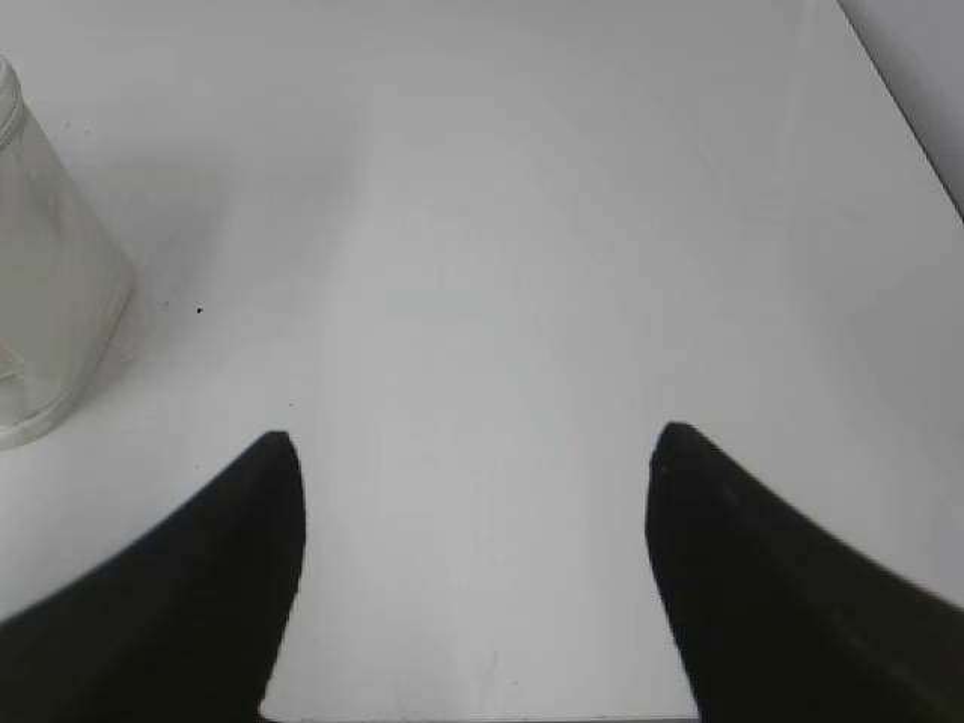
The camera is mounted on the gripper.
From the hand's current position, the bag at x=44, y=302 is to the left.
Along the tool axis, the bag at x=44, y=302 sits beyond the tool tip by 22.6 centimetres.
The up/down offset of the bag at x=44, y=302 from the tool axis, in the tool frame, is 5.6 centimetres down.
